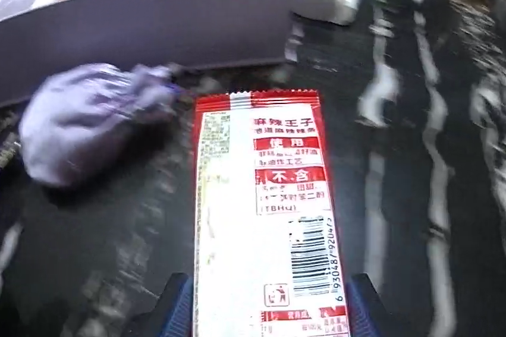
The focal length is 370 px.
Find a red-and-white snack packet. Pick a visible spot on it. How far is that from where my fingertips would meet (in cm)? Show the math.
Where the fingertips would meet: at (272, 285), depth ≈ 12.9 cm
Red-and-white snack packet: at (269, 325), depth ≈ 10.5 cm
Ahead = object depth − fingertip depth = 10.5 − 12.9 = -2.4 cm
Right of the fingertips ≈ -0.1 cm
Down from the fingertips ≈ 0.6 cm
Total distance = √(ahead² + right² + down²) = √((-2.4)² + (-0.1)² + 0.6²) = 2.5 cm
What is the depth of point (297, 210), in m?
0.128
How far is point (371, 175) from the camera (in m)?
0.155
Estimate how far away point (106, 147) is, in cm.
14.4
